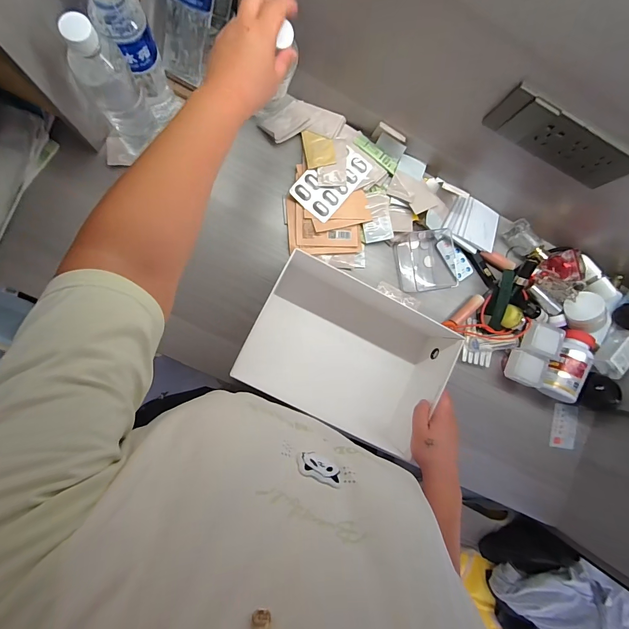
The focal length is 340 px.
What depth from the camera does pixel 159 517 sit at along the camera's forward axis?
0.659ft

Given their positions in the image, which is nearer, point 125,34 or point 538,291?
point 125,34

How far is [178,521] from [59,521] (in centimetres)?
6.3

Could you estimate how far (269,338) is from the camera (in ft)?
1.928

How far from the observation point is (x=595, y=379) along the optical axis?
63.2 centimetres

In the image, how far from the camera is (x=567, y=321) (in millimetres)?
637

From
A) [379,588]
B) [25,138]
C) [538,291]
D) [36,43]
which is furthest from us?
[538,291]

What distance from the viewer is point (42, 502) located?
6.59 inches

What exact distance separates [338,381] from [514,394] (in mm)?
351

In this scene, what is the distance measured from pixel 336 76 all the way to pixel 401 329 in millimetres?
436

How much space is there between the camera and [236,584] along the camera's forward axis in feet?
0.635

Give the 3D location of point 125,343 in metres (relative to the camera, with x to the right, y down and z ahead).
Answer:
(-0.135, 0.021, 0.243)

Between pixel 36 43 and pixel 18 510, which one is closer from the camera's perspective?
pixel 18 510

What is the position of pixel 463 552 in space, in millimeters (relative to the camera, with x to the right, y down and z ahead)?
(394, 627, 896)

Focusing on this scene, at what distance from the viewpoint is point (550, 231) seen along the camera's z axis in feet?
2.174

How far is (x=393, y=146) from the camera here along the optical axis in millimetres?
594

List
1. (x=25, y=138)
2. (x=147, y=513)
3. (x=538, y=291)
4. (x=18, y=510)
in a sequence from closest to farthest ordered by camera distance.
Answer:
(x=18, y=510), (x=147, y=513), (x=25, y=138), (x=538, y=291)

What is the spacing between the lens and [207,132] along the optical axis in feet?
1.111

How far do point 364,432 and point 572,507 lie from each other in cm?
40.3

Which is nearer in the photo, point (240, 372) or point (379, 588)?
point (379, 588)

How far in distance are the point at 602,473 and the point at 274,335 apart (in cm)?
64.0

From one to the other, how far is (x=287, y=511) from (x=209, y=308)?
0.377 m

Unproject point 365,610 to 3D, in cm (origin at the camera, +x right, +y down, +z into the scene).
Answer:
(3.3, 19.0, 21.8)
